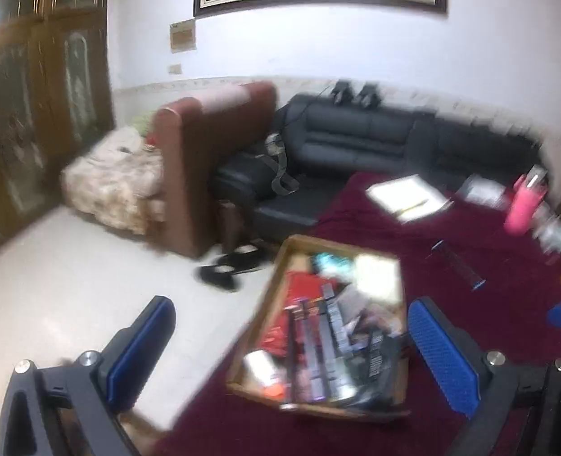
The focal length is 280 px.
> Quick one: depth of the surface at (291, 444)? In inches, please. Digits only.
10.1
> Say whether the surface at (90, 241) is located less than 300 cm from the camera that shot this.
yes
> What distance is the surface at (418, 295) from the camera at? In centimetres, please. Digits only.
45.2
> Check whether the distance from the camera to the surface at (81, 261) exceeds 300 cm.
no
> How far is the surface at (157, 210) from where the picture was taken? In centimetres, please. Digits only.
153.0
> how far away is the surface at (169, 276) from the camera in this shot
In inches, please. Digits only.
62.0
